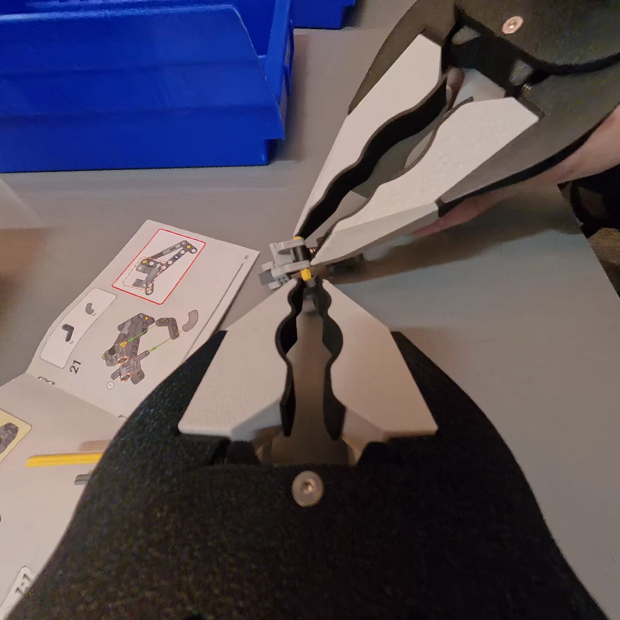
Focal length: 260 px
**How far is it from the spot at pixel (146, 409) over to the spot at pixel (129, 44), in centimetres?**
Approximately 21.1cm.

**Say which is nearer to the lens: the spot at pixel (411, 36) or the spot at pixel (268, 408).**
The spot at pixel (268, 408).

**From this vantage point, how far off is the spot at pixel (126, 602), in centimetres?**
Approximately 3.8cm.

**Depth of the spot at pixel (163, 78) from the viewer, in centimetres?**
Approximately 17.0cm.

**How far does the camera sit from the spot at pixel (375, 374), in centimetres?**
Approximately 8.0cm.

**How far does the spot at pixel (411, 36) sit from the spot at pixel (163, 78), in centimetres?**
Approximately 15.4cm.

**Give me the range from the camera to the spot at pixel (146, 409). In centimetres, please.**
Approximately 6.8cm.

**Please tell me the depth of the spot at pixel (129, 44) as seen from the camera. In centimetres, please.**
Approximately 15.3cm.

